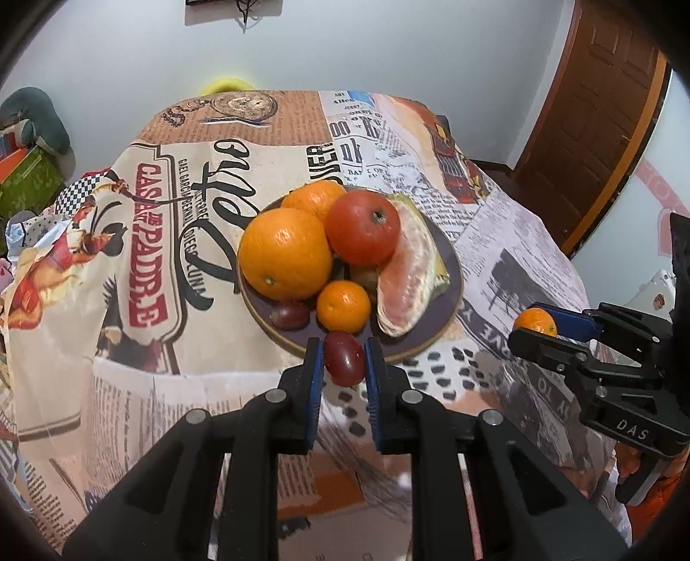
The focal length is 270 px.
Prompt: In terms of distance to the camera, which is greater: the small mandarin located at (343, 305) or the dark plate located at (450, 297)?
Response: The dark plate.

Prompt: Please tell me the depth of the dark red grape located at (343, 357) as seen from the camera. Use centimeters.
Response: 11.8 centimeters.

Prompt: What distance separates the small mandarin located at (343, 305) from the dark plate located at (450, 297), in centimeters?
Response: 9.7 centimeters.

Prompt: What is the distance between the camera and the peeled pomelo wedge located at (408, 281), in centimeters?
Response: 17.3 centimeters.

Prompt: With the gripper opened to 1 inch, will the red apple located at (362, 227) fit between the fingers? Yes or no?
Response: No.

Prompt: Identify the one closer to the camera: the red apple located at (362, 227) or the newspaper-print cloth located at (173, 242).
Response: The red apple.

